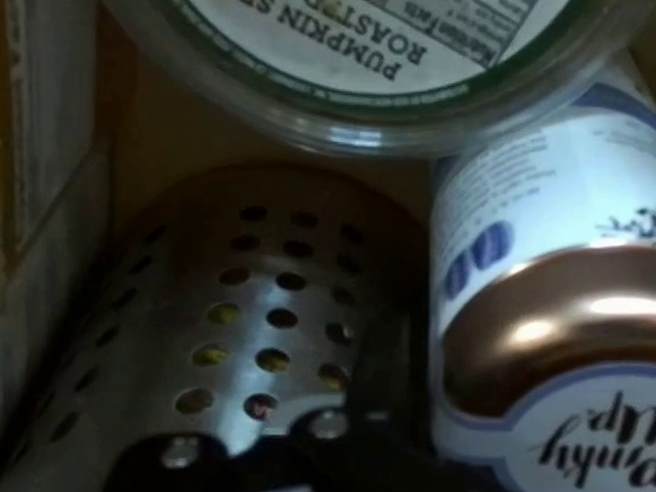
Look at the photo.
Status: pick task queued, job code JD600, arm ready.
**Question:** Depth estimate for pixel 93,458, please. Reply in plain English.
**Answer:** Pixel 93,458 sits 7.3 inches from the camera.

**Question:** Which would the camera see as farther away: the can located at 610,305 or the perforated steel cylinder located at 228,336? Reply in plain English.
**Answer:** In terms of distance to the camera, between the can located at 610,305 and the perforated steel cylinder located at 228,336 the larger belongs to the perforated steel cylinder.

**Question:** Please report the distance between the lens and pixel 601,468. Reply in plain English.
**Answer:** The camera is separated from pixel 601,468 by 5.6 inches.

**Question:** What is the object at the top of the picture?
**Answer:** It is a clear, round plastic tub with a green-edged label that mentions pumpkin and roasted.

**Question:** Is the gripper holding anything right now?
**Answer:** Nothing can clearly be seen in its grip; its dark parts are just in view at the bottom edge.

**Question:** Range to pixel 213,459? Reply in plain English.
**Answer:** From the lens, pixel 213,459 is about 4.3 inches away.

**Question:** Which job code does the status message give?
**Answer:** The job code is JD600.

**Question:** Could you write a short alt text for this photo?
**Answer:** A dim close-up of a metal cylinder with rows of round holes, beside a labelled plastic tub and a white and copper-coloured container.

